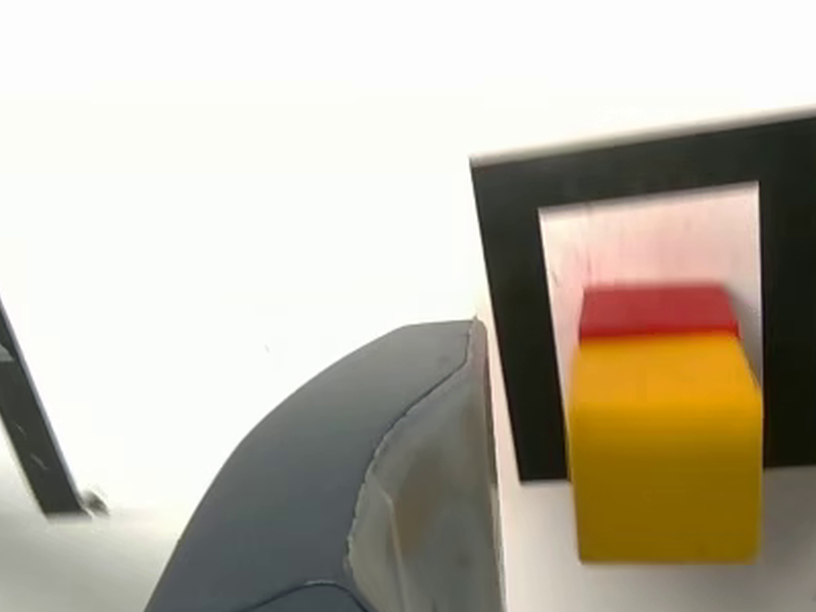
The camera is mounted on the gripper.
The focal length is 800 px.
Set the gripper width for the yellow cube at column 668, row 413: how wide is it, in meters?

Looks like 0.042 meters.

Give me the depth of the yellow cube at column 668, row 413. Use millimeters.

The camera is 176 millimeters from the yellow cube at column 668, row 413.

